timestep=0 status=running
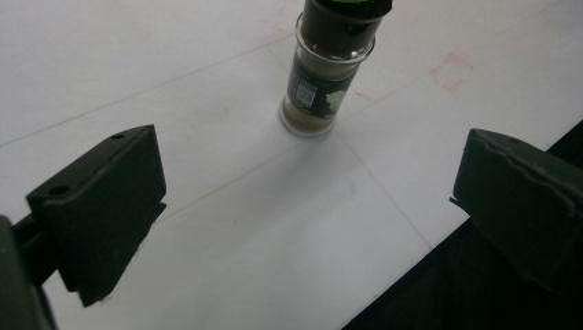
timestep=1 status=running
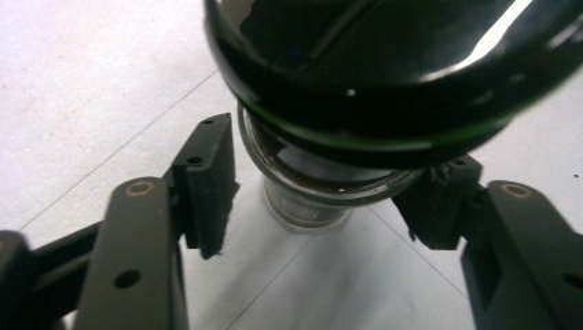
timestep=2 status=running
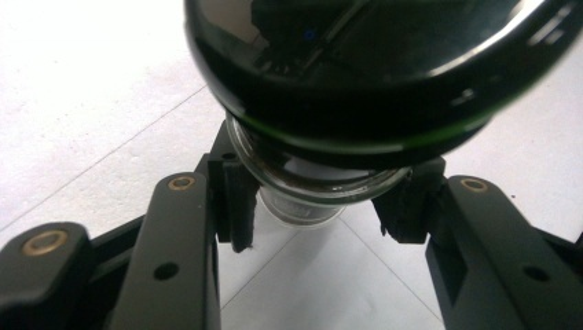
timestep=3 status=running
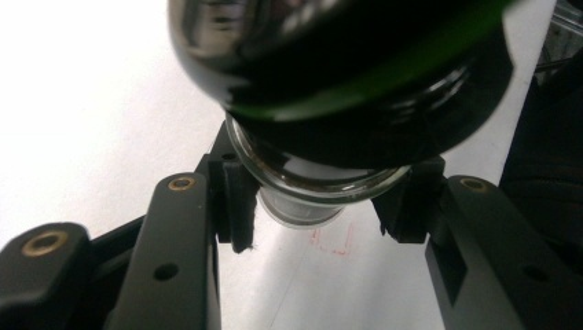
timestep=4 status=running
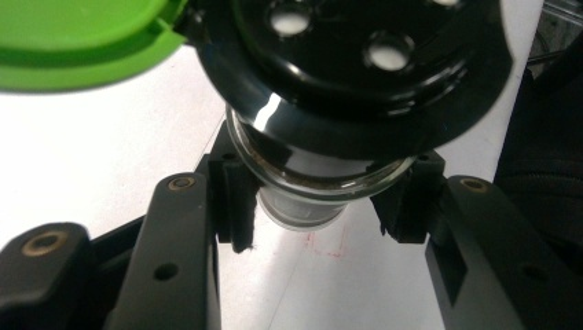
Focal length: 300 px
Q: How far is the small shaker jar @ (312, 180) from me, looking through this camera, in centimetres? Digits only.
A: 8.0
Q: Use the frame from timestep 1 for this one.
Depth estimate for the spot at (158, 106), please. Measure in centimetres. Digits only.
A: 14.6
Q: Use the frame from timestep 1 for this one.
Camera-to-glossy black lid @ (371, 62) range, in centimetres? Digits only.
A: 5.1
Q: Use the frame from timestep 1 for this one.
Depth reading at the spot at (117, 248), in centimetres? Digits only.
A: 5.3
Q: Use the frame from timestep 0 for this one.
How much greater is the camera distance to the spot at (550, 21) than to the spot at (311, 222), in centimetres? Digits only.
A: 13.8
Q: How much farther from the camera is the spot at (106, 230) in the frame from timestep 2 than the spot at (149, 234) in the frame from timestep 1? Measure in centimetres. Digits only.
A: 7.8
